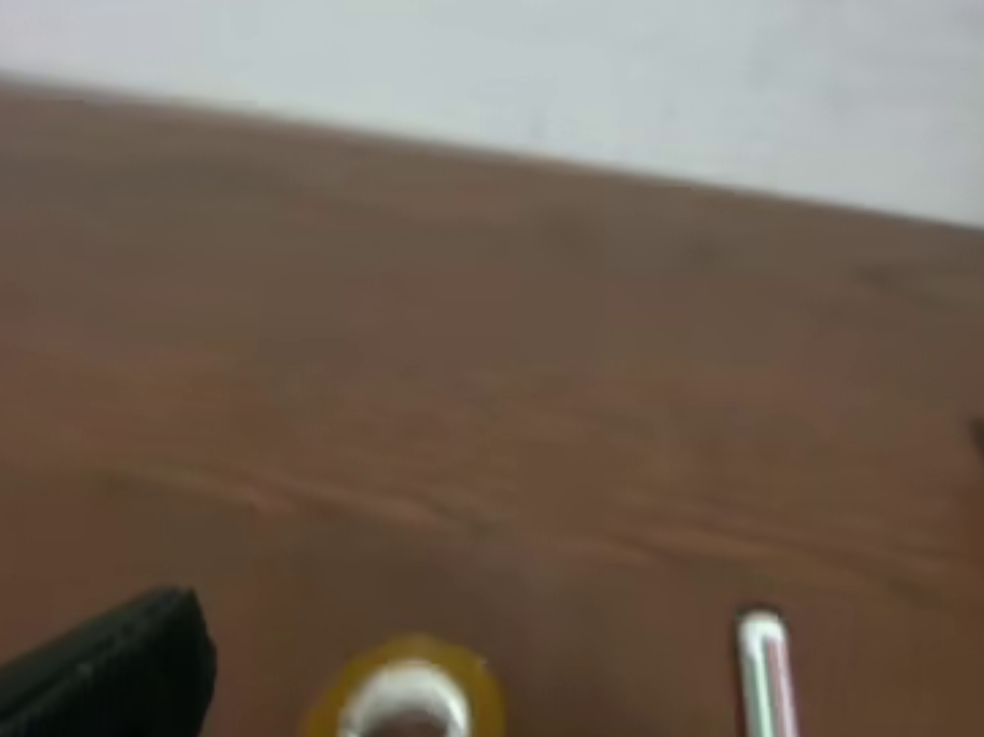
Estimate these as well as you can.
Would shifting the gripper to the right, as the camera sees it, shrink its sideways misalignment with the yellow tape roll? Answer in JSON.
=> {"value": "no"}
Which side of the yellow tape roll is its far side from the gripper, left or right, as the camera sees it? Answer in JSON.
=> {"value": "left"}
